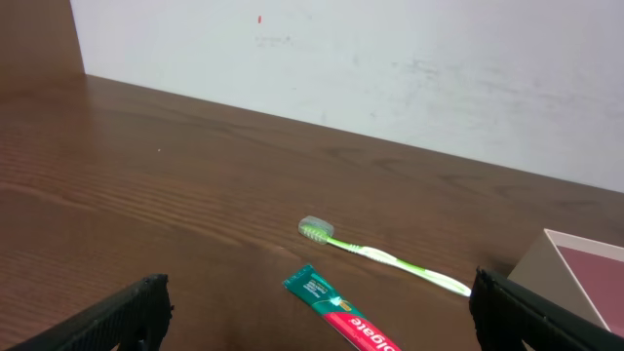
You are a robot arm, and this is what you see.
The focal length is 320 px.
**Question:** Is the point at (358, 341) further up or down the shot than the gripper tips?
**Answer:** The point at (358, 341) is further down in the shot.

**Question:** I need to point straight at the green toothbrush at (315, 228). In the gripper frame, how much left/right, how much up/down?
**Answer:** It's 0.2 cm right and 13.7 cm down.

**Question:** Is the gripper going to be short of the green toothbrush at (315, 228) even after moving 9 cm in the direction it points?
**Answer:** Yes

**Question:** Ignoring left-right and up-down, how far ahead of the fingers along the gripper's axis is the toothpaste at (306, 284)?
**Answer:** Around 14.6 cm forward.

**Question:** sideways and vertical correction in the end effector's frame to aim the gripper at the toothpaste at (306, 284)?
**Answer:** It's 0.6 cm left and 14.5 cm down in the gripper's frame.

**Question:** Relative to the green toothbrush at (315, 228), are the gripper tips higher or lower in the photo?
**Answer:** In the photo, the gripper tips appear lower than the green toothbrush at (315, 228).

